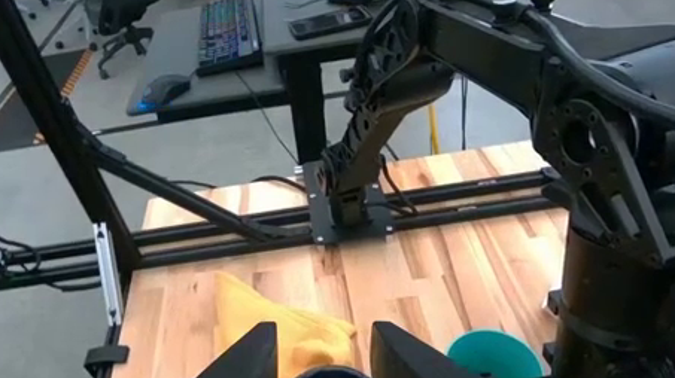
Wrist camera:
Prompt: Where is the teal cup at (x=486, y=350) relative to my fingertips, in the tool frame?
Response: Shift 16.8 centimetres right, 17.1 centimetres down and 27.4 centimetres forward.

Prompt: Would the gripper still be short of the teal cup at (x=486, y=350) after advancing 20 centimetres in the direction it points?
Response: Yes.

